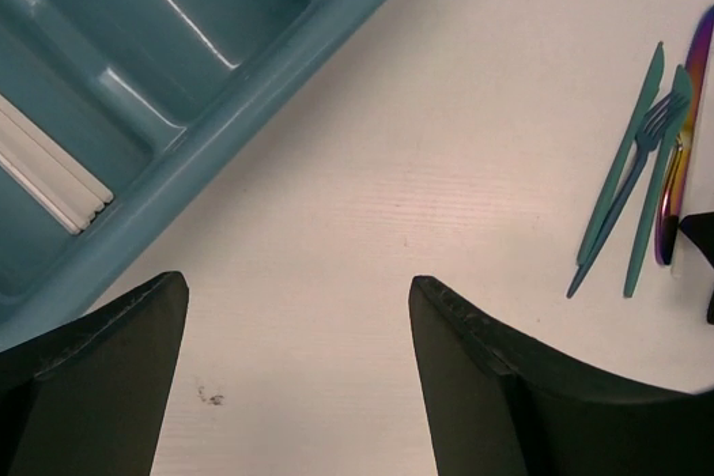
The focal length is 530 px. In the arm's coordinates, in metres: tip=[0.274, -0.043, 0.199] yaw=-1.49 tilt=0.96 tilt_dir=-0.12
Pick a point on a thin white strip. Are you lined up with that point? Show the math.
Thin white strip: at (3, 128)
Where the gripper would land if lowered vertically: (226, 265)
Gap right in the picture: about -0.122 m
Gap up in the picture: about 0.075 m
Picture right, in the arm's axes = (cos(yaw), sin(yaw)) = (cos(-1.49), sin(-1.49)) = (0.081, -0.997)
Picture up, in the arm's axes = (-sin(yaw), cos(yaw)) = (0.997, 0.081)
Move = gap right * picture right + gap up * picture up = -0.122 * (0.081, -0.997) + 0.075 * (0.997, 0.081) = (0.065, 0.128) m
Goal = tip + move = (0.274, -0.043) + (0.065, 0.128) = (0.339, 0.085) m
Length of the move = sqrt(0.065^2 + 0.128^2) = 0.144 m
Lined up (within 0.02 m)? 0.144 >= 0.02, so no
